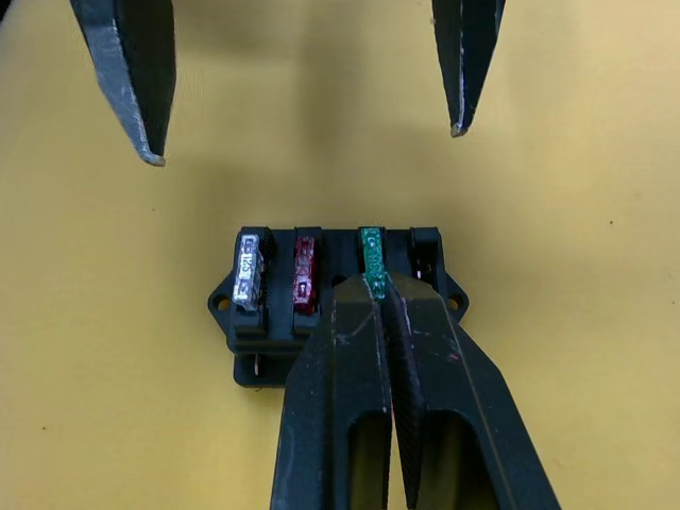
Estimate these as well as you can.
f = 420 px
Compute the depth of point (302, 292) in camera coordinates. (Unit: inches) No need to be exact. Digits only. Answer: 4
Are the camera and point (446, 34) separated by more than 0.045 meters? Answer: Yep.
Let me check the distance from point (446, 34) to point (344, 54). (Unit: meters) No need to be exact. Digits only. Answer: 0.08
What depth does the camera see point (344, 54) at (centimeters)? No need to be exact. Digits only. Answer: 18
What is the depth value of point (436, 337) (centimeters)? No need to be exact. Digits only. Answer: 7
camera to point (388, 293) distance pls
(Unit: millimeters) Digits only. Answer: 91
